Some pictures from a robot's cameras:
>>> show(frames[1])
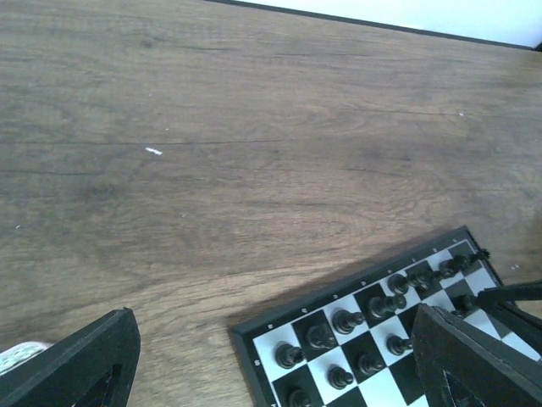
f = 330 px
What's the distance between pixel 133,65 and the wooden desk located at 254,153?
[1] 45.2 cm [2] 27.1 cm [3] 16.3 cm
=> [3] 16.3 cm
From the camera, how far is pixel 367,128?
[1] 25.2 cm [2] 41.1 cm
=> [2] 41.1 cm
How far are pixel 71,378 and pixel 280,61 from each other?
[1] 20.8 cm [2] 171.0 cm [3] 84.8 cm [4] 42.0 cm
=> [4] 42.0 cm
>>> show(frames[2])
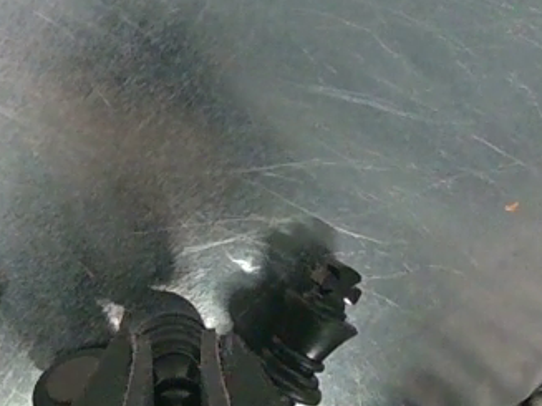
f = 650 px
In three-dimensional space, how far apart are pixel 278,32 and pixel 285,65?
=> 0.6 cm
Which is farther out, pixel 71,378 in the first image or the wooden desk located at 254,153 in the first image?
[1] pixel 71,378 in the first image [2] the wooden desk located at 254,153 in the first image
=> [2] the wooden desk located at 254,153 in the first image
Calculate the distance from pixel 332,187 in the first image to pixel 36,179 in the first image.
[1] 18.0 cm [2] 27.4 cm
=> [2] 27.4 cm
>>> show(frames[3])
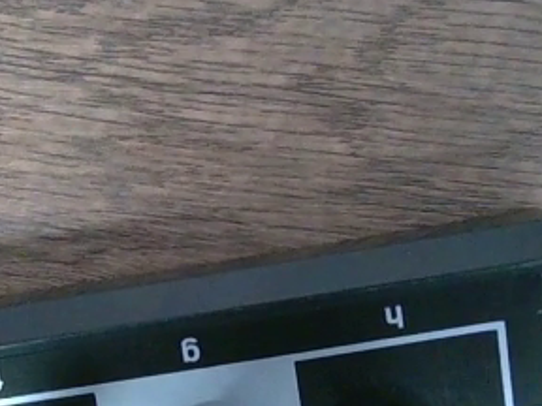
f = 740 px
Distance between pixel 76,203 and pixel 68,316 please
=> 2.4 cm
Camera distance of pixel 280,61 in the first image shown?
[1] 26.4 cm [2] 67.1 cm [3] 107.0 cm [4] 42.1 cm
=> [4] 42.1 cm
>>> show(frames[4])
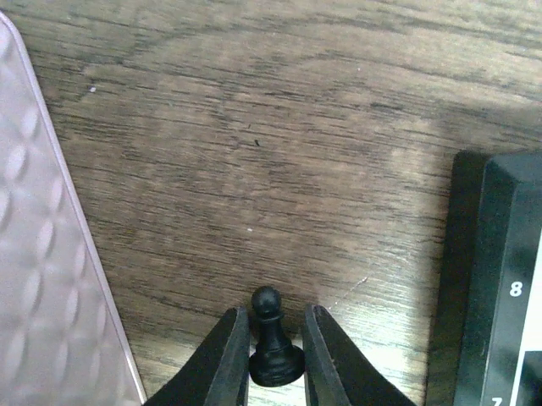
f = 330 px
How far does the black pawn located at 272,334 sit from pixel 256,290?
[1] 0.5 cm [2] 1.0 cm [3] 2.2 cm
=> [3] 2.2 cm
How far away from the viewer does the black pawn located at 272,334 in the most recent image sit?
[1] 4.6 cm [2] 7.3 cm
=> [2] 7.3 cm
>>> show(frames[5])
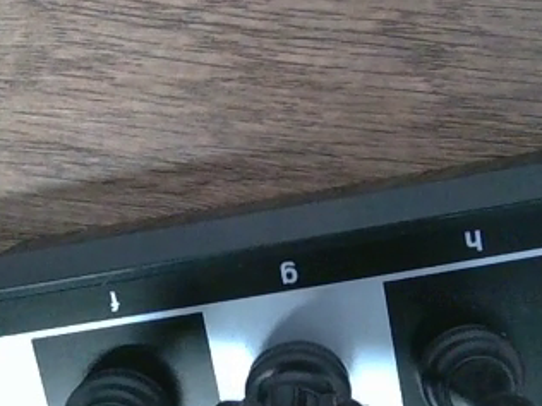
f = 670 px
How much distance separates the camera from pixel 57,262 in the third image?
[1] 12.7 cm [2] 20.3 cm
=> [1] 12.7 cm
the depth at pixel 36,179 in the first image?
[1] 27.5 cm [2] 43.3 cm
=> [1] 27.5 cm
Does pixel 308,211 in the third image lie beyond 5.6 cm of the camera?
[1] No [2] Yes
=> [2] Yes
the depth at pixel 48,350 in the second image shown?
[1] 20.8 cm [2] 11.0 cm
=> [2] 11.0 cm
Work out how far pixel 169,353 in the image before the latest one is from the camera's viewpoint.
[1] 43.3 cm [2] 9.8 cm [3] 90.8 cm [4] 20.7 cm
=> [2] 9.8 cm
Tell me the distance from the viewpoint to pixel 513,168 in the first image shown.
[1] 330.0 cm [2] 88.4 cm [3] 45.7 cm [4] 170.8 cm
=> [3] 45.7 cm
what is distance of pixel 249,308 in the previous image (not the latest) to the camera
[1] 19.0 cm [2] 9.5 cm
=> [2] 9.5 cm
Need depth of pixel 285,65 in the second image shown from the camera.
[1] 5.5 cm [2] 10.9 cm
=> [2] 10.9 cm
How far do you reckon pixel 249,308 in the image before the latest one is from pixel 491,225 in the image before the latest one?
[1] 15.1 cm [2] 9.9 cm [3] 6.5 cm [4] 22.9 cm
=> [3] 6.5 cm
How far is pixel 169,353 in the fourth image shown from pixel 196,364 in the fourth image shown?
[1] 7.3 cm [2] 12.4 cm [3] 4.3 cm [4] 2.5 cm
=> [3] 4.3 cm
